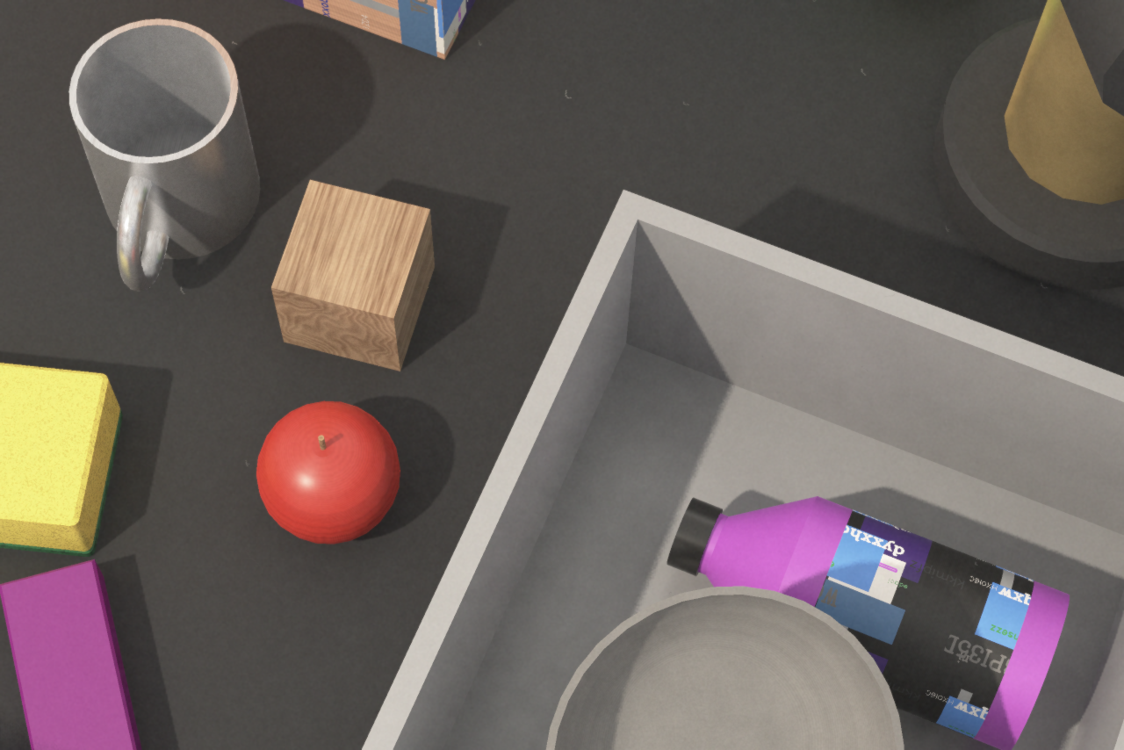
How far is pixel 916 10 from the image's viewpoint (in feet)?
3.56

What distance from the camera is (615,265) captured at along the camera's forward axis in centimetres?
89.1

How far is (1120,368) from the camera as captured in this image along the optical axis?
100.8 centimetres

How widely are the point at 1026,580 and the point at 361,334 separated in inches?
11.82

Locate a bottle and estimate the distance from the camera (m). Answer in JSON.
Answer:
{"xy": [897, 602], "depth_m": 0.886}

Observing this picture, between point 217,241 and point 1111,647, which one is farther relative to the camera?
point 217,241

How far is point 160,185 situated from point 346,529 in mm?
169

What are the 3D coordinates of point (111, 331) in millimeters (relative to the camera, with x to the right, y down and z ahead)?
(-202, -19, 1008)

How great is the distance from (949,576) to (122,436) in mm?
363

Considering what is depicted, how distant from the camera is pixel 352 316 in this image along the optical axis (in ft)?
3.16

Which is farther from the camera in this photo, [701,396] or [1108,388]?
[701,396]

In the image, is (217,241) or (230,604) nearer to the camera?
(230,604)

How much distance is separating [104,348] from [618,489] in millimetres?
239

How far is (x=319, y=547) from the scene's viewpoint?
0.97 metres

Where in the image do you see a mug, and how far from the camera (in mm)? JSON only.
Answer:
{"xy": [162, 114], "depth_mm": 1037}

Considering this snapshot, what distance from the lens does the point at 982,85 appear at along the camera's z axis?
1027mm

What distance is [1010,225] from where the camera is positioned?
1.00 metres

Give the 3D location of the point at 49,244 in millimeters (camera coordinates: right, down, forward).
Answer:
(-233, -59, 1026)

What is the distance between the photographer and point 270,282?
1.02 m
